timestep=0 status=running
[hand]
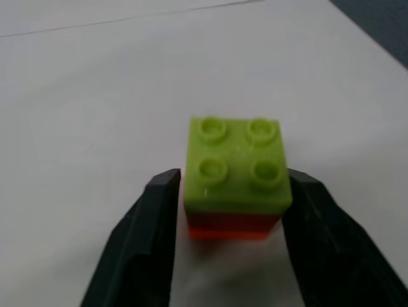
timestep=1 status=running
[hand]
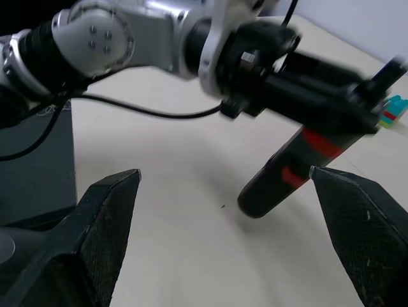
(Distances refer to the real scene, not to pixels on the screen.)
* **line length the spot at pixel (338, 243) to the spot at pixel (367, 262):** 0.015 metres
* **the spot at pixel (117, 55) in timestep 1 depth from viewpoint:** 0.207 metres
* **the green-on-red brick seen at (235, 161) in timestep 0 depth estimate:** 0.079 metres
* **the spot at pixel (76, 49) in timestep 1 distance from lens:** 0.206 metres
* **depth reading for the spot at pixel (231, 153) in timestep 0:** 0.080 metres
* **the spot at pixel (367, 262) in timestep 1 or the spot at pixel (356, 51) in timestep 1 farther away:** The spot at pixel (356, 51) in timestep 1
